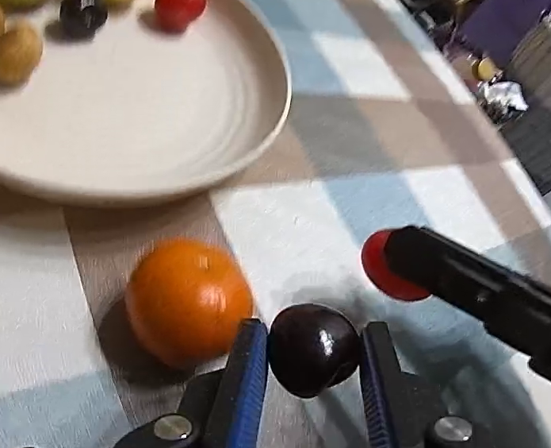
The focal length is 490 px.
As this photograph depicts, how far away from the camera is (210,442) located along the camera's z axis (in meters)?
0.08

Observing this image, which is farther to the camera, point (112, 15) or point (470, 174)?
point (470, 174)

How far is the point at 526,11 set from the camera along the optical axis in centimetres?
118.3

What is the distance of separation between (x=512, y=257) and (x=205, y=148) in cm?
21.5

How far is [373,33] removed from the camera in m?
0.39

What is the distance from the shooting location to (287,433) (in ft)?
0.55

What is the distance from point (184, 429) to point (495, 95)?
0.96 m

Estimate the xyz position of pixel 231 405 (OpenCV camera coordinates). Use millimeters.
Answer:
(-9, 34, 88)

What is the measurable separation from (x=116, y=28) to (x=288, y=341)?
0.20 metres

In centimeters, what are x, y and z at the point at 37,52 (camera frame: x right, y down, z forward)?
(-10.5, -7.3, 18.5)

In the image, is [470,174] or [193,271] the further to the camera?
[470,174]

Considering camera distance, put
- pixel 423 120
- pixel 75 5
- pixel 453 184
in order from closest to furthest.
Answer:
pixel 75 5 → pixel 453 184 → pixel 423 120

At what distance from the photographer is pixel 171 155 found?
0.21 meters

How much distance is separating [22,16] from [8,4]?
1.2cm

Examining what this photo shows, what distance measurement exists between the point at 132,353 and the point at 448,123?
300 mm

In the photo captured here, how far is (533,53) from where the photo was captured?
98.5cm

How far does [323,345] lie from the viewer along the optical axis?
0.388ft

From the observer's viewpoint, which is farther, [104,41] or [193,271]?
[104,41]

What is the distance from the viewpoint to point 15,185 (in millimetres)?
147

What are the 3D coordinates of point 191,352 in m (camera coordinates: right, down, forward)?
(-0.026, 0.039, 0.143)

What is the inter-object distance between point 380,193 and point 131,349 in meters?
0.17

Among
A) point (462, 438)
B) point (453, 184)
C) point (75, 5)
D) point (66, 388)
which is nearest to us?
point (462, 438)

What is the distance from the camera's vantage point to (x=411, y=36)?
0.43 meters
